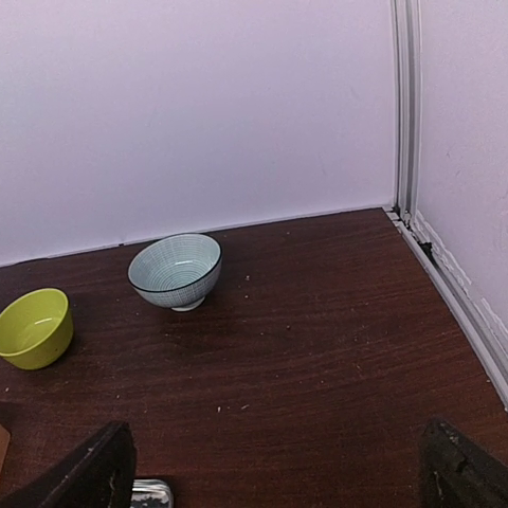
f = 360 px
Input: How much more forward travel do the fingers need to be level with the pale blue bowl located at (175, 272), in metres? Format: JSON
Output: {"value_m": 0.326}
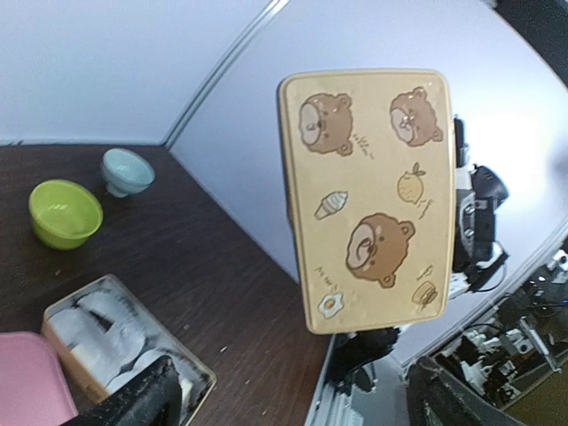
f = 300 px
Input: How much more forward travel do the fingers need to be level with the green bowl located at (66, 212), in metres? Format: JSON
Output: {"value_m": 0.276}
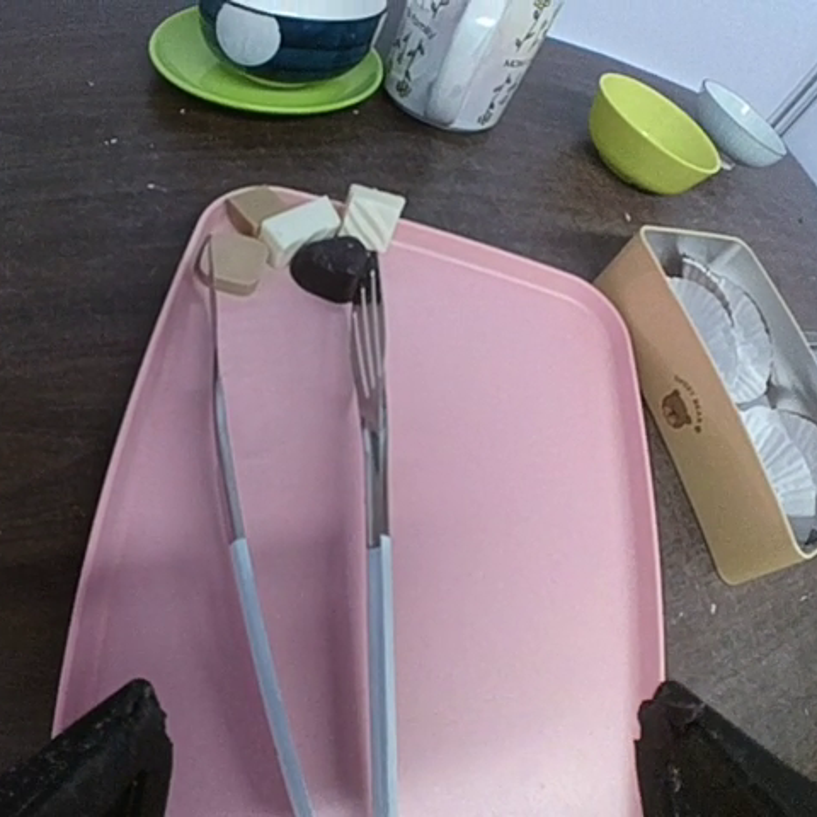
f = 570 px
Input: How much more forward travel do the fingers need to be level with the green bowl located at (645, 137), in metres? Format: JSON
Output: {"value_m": 0.321}
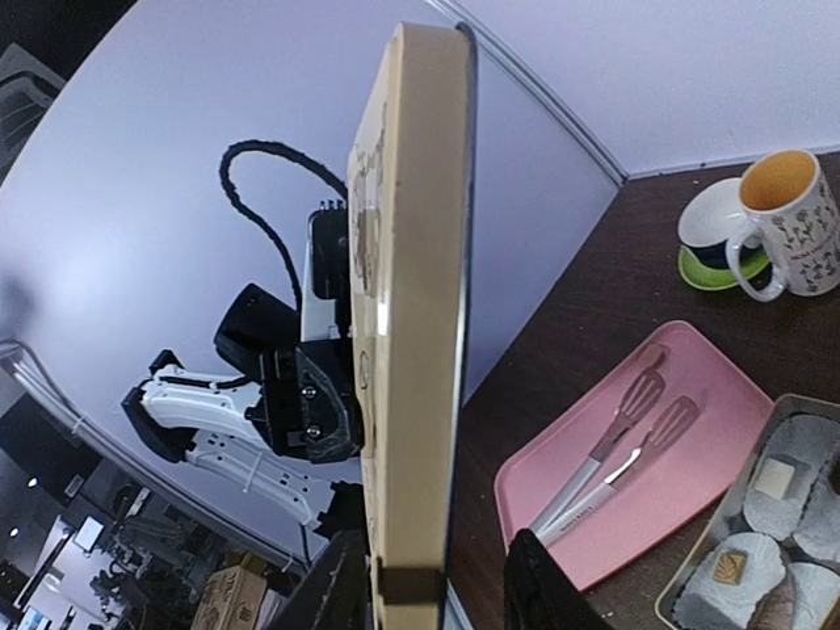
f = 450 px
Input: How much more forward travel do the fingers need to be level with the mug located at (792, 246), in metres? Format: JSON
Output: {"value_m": 0.228}
